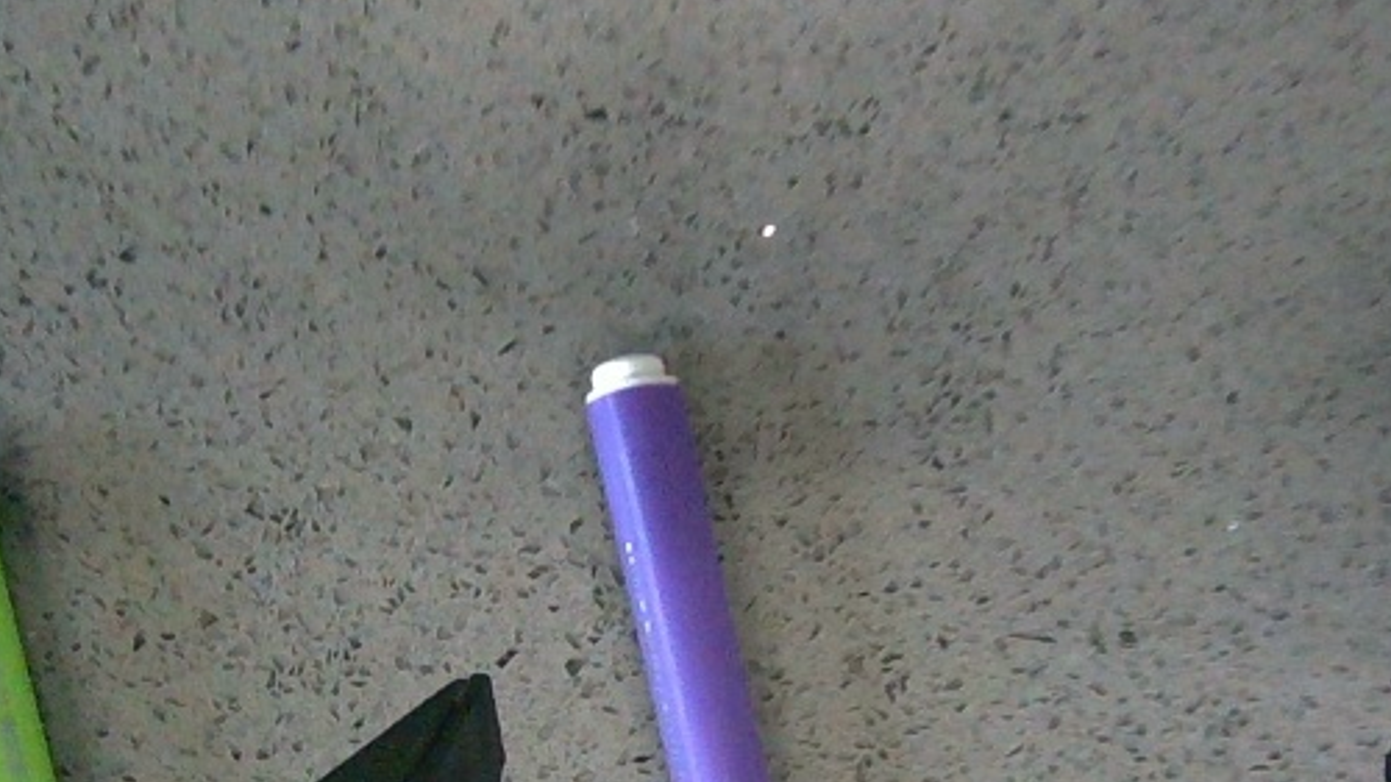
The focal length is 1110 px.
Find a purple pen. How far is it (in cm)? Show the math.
Location: (635, 407)
Edge pixels: (669, 764), (762, 743)
Size in the image = √((762 - 669)² + (764 - 743)²) = 95 px
Physical size ≈ 1.5 cm
Distance = focal length · physical size / size in the image = 1110 · 1.5 / 95 = 17.5 cm
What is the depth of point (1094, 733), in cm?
19.3
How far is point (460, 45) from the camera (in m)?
0.192
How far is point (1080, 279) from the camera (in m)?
0.200
